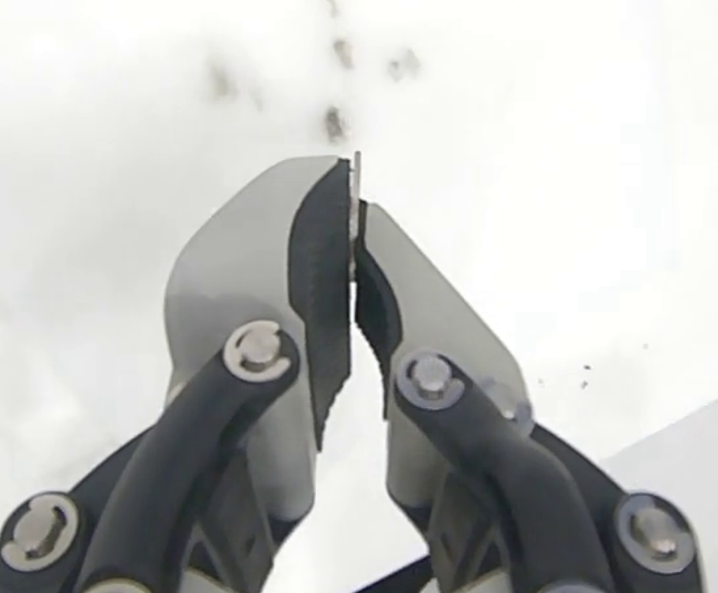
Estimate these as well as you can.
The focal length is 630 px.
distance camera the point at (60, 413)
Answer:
The depth is 7.1 inches.
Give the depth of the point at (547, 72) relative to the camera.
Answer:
Somewhere near 7.2 inches.
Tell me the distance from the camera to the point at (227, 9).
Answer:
5.5 inches, roughly.
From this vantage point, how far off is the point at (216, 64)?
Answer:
Around 5.7 inches.
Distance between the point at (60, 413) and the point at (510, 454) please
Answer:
roughly 5.7 inches
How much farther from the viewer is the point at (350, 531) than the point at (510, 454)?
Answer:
The point at (350, 531) is farther by 7.2 inches.
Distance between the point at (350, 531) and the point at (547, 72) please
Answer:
The distance is about 7.5 inches.
